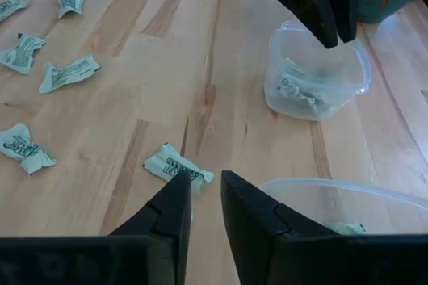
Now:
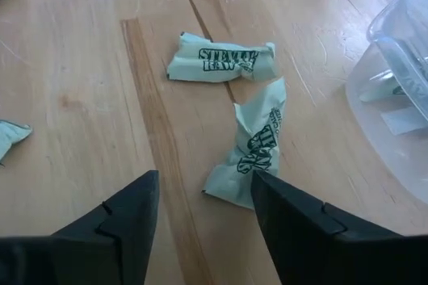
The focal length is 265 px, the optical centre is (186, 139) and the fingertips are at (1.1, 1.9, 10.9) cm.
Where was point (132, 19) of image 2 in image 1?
[145, 122]
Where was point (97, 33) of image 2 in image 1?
[121, 122]
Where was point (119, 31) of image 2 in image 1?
[134, 126]
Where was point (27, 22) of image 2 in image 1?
[90, 100]
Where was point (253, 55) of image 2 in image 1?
[196, 175]
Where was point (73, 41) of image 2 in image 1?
[106, 121]
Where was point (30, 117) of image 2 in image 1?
[59, 156]
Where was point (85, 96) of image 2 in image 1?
[93, 156]
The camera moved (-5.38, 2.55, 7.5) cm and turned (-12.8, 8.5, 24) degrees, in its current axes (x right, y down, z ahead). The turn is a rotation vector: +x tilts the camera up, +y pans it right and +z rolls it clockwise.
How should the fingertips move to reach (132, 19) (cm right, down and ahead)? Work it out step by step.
In image 1: (145, 122)
Lens distortion: small
Corrected for the turn = (145, 122) rotated by (12.8, -8.5, -24) degrees = (86, 89)
Parallax in y = 89 - 19 = 70 px
Pixels from centre = 89 - 139 = -50 px
Depth = (focal length * move down - pixels from centre * move ahead) / parallax = (265 * 2.55 - (-50) * 7.5) / 70 = (675.75 - (-375)) / 70 = 1050.75 / 70 = 15.0 cm
Right of the camera = (x - centre x) * depth / focal length = (132 - 186) * 15.0 / 265 = -3.1 cm
Down from the camera = (y - centre y) * depth / focal length = (19 - 139) * 15.0 / 265 = -6.8 cm
Offset = (right, down, depth) - fingertips = (-3.1, -6.8, 15.0) - (1.1, 1.9, 10.9) = (-4.2, -8.7, 4.1) cm
Would the fingertips close on that exact spot? no
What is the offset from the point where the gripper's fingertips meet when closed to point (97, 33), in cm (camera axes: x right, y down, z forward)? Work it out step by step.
In image 1: (121, 122)
Lens distortion: small
Corrected for the turn = (121, 122) rotated by (12.8, -8.5, -24) degrees = (62, 99)
Parallax in y = 99 - 33 = 66 px
Pixels from centre = 99 - 139 = -40 px
Depth = (focal length * move down - pixels from centre * move ahead) / parallax = (265 * 2.55 - (-40) * 7.5) / 66 = (675.75 - (-300)) / 66 = 975.75 / 66 = 14.8 cm
Right of the camera = (x - centre x) * depth / focal length = (97 - 186) * 14.8 / 265 = -5.0 cm
Down from the camera = (y - centre y) * depth / focal length = (33 - 139) * 14.8 / 265 = -5.9 cm
Offset = (right, down, depth) - fingertips = (-5.0, -5.9, 14.8) - (1.1, 1.9, 10.9) = (-6.1, -7.8, 3.9) cm
Would the fingertips close on that exact spot? no
